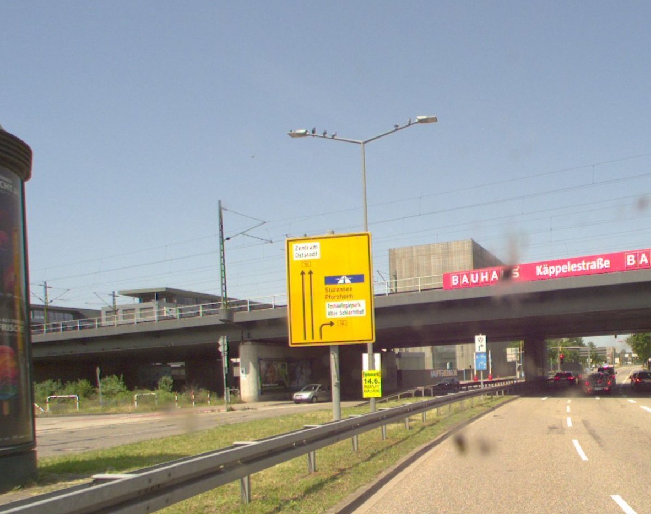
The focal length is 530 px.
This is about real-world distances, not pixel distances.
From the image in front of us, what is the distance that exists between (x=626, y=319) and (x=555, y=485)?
101ft

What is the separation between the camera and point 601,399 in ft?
90.1

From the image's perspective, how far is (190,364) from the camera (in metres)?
78.5

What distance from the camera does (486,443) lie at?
1128cm

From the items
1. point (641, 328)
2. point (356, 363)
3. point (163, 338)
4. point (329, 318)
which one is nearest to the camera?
point (329, 318)

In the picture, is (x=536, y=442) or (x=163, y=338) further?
(x=163, y=338)

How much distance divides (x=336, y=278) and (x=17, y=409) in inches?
353

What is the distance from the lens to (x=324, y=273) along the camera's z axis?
15733mm

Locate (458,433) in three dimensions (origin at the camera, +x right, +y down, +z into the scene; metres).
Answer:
(3.52, 4.61, 13.66)

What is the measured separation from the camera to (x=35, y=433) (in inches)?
321

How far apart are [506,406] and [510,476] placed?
707 inches

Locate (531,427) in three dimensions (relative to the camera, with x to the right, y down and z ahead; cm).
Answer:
(583, 471, 1405)

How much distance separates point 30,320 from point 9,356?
0.77 m

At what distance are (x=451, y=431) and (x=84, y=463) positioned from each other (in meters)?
8.10

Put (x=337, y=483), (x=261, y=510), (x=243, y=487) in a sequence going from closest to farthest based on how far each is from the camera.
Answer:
1. (x=261, y=510)
2. (x=243, y=487)
3. (x=337, y=483)

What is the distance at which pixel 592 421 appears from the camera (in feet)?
50.5

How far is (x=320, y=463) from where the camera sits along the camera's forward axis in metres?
8.70

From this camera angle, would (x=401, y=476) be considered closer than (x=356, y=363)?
Yes

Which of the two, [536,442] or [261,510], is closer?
[261,510]

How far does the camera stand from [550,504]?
5615 millimetres

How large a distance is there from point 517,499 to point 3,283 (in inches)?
269

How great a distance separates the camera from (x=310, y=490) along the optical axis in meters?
6.57

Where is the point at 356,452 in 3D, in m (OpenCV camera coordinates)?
(0.52, 3.48, 9.60)
